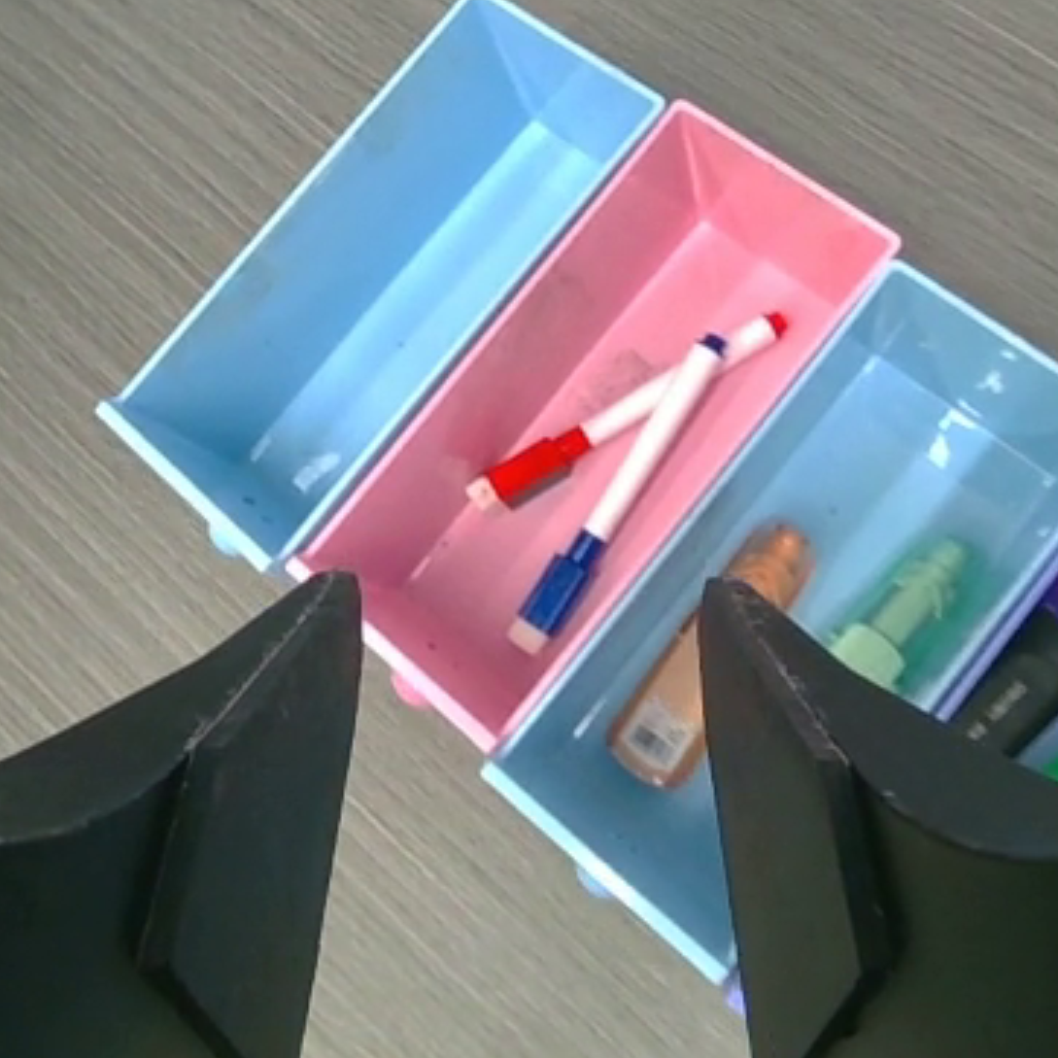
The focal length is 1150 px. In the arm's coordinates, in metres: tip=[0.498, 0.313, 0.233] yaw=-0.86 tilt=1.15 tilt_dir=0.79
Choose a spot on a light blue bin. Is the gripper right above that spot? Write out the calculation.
Light blue bin: pixel (441, 196)
Spot straight below the gripper: (650, 702)
Error right in the picture ≈ -0.066 m
Error up in the picture ≈ 0.167 m
Picture right, in the arm's axes = (cos(yaw), sin(yaw)) = (cos(-0.86), sin(-0.86)) = (0.652, -0.758)
Picture up, in the arm's axes = (-sin(yaw), cos(yaw)) = (0.758, 0.652)
Move = error right × picture right + error up × picture up = -0.066 × (0.652, -0.758) + 0.167 × (0.758, 0.652) = (0.084, 0.159) m
New position = tip + move = (0.498, 0.313) + (0.084, 0.159) = (0.582, 0.472) m
Distance to move = √(0.084² + 0.159²) = 0.180 m
Lined up (within 0.02 m)? 0.180 ≥ 0.02, so no
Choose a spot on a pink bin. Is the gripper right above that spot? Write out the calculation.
Pink bin: pixel (706, 234)
Spot straight below the gripper: (650, 702)
Error right in the picture ≈ 0.021 m
Error up in the picture ≈ 0.151 m
Picture right, in the arm's axes = (cos(yaw), sin(yaw)) = (cos(-0.86), sin(-0.86)) = (0.652, -0.758)
Picture up, in the arm's axes = (-sin(yaw), cos(yaw)) = (0.758, 0.652)
Move = error right × picture right + error up × picture up = 0.021 × (0.652, -0.758) + 0.151 × (0.758, 0.652) = (0.128, 0.083) m
New position = tip + move = (0.498, 0.313) + (0.128, 0.083) = (0.626, 0.396) m
Distance to move = √(0.128² + 0.083²) = 0.153 m
Lined up (within 0.02 m)? 0.153 ≥ 0.02, so no
